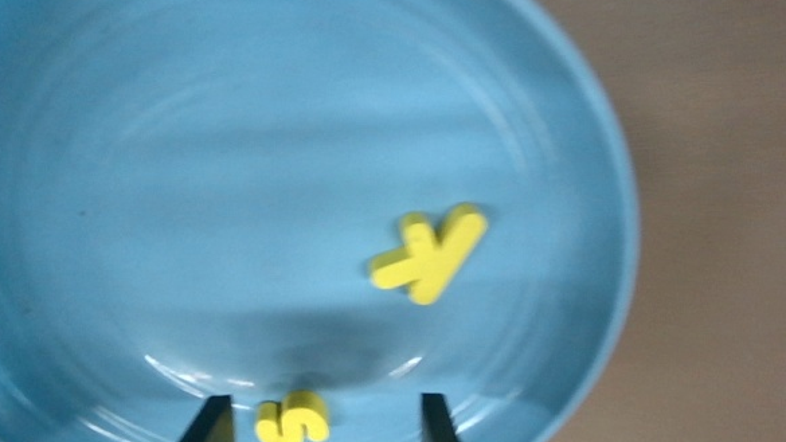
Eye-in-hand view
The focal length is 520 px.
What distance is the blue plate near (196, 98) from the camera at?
13.6 cm

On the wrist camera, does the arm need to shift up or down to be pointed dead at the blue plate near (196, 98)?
up

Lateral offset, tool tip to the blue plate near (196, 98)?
left by 3.2 cm

